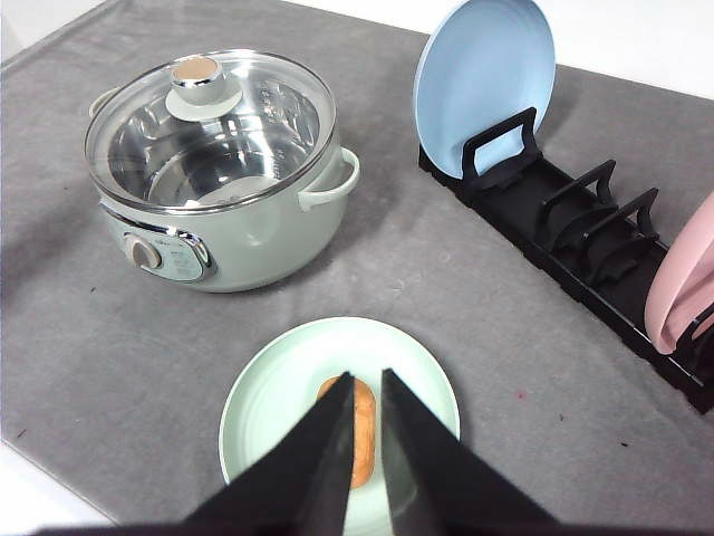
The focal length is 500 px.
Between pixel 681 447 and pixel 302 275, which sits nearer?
pixel 681 447

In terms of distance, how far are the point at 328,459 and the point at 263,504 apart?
0.017 meters

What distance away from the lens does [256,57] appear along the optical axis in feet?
1.785

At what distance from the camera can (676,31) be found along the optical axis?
666 millimetres

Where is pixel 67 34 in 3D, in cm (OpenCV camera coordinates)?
(-52.1, -40.5, 88.0)

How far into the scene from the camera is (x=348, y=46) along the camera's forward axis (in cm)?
82.3

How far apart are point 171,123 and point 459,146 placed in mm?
326

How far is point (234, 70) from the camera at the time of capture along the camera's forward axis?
21.59 inches

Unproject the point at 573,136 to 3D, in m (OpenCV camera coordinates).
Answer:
(0.272, -0.170, 0.666)

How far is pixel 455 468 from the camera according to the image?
0.072 meters

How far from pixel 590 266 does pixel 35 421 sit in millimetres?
546

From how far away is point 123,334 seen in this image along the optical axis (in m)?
0.509

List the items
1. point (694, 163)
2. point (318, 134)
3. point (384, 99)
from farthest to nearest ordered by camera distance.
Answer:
point (384, 99)
point (694, 163)
point (318, 134)

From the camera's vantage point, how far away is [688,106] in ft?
2.281

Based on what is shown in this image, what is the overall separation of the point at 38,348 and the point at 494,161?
53.4 centimetres

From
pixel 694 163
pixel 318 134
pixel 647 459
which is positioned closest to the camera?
pixel 647 459

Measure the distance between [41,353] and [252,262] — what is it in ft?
0.758

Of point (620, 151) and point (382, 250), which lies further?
point (620, 151)

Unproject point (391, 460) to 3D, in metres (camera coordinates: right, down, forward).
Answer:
(0.004, 0.036, 0.093)

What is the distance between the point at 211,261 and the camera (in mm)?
460

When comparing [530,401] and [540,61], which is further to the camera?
[540,61]

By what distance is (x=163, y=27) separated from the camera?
2.886ft

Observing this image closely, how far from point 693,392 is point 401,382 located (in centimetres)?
44.7
